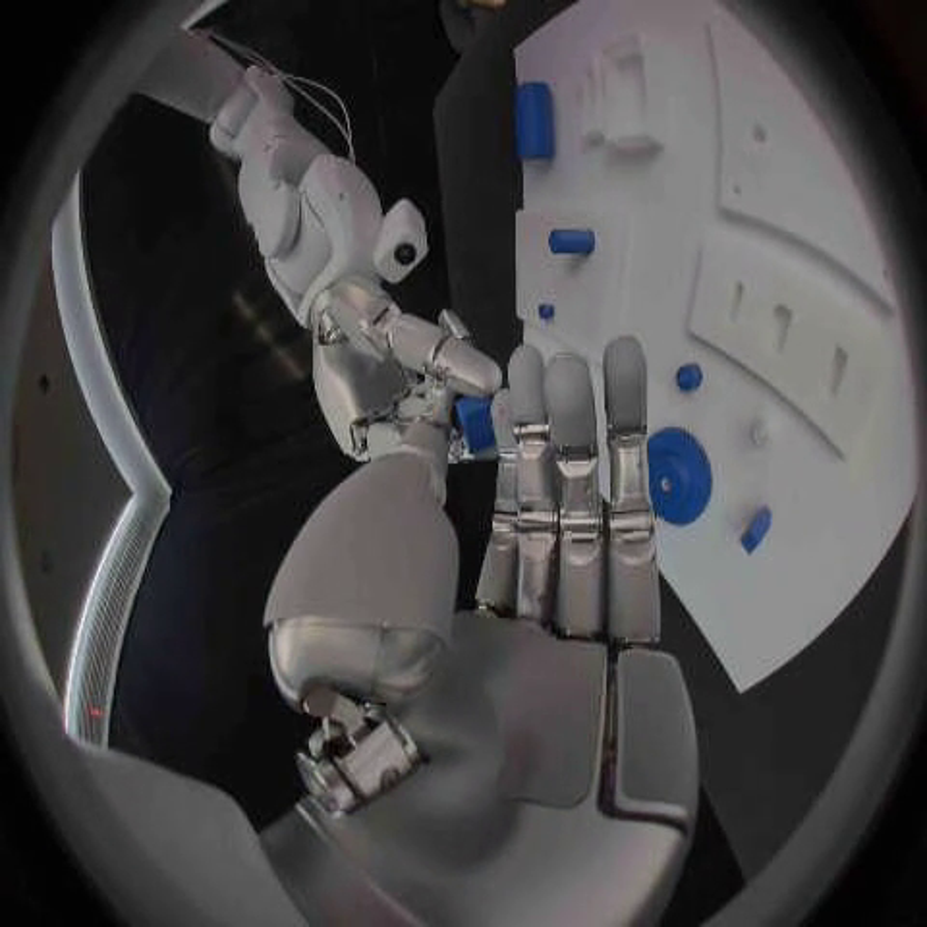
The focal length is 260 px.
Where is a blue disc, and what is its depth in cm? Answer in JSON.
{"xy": [680, 468], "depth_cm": 14.8}
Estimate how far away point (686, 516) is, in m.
0.16
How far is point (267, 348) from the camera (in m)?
0.98
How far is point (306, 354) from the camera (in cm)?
110.8
